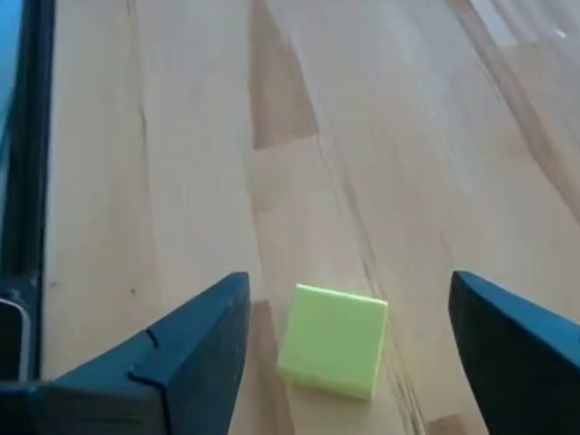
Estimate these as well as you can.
remaining stroke from fingertips to the small light green block ... 1.7cm.
